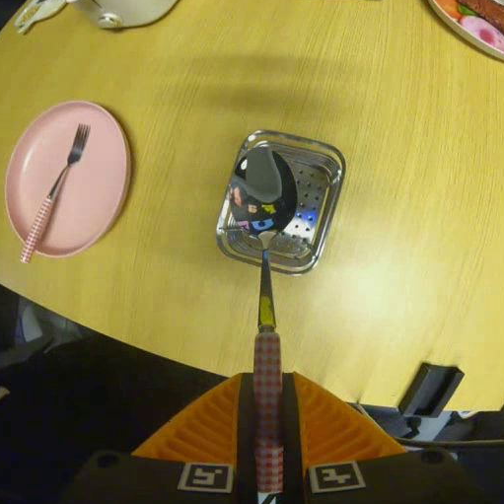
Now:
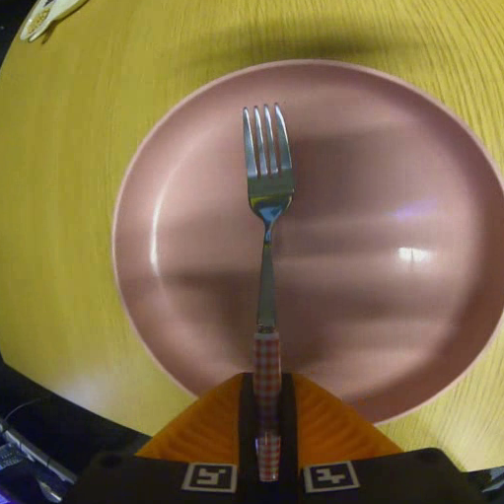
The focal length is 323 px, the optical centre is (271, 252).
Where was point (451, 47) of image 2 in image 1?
[159, 98]
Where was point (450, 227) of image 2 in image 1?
[111, 181]
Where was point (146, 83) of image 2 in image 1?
[49, 92]
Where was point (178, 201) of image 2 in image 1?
[35, 154]
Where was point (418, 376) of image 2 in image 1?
[83, 244]
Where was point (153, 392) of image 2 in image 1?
out of view
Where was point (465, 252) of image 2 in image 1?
[112, 193]
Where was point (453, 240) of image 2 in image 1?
[110, 187]
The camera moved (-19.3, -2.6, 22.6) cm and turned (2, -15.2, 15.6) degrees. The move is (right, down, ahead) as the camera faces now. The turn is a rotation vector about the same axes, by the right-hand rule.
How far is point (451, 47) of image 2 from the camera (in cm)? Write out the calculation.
In image 1: (159, 98)
Lens distortion: too large to triangulate
Depth ≈ 12.7 cm
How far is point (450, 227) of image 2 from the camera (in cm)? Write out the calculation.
In image 1: (111, 181)
Lens distortion: too large to triangulate
Depth ≈ 14.0 cm
